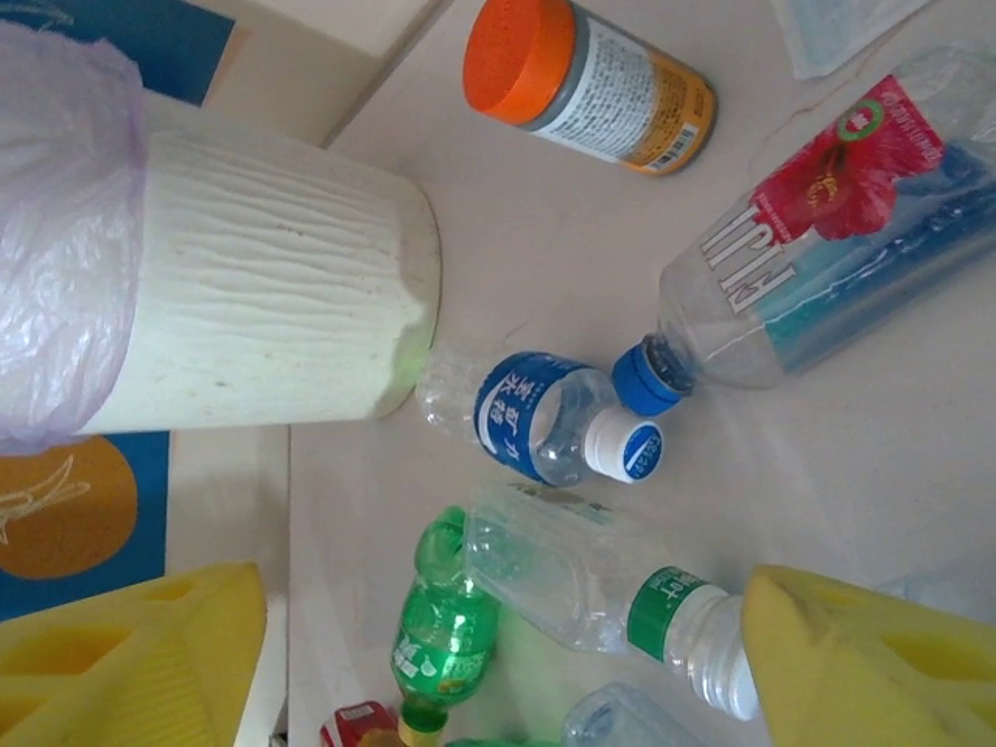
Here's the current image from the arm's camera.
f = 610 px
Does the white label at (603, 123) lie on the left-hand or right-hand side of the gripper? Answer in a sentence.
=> Compared with the jaws, the white label at (603, 123) is off to the right.
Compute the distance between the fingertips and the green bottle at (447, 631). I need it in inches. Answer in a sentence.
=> The green bottle at (447, 631) sits 11.3in from the gripper's fingertips.
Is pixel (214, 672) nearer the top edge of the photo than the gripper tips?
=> No.
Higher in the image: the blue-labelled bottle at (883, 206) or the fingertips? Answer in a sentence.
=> The blue-labelled bottle at (883, 206) is higher in the image.
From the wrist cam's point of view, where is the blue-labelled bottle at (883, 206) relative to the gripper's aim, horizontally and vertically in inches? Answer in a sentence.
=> To face the blue-labelled bottle at (883, 206) head-on, the hand should translate 4.3in to the right and 1.5in up.
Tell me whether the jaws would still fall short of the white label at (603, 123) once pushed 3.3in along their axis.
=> Yes.
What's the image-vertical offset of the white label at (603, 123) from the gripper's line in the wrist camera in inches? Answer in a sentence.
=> Aligning the fingers with the white label at (603, 123), as seen in the wrist camera, takes a vertical move of 2.0in up.
